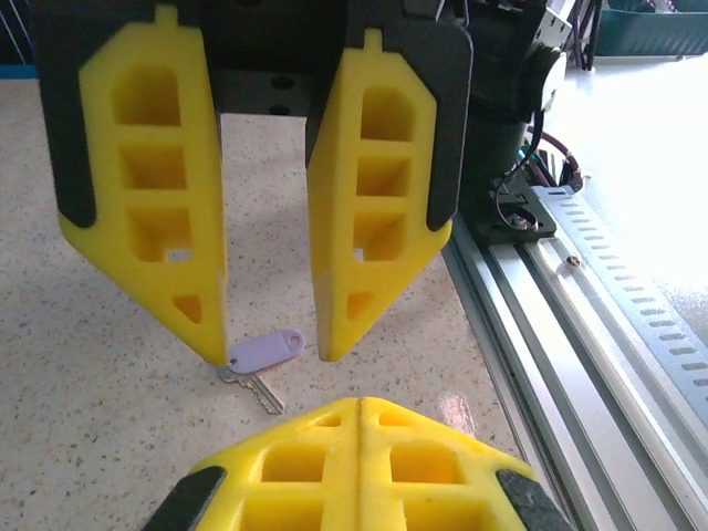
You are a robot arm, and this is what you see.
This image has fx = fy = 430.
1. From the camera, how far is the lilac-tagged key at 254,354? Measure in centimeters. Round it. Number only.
26
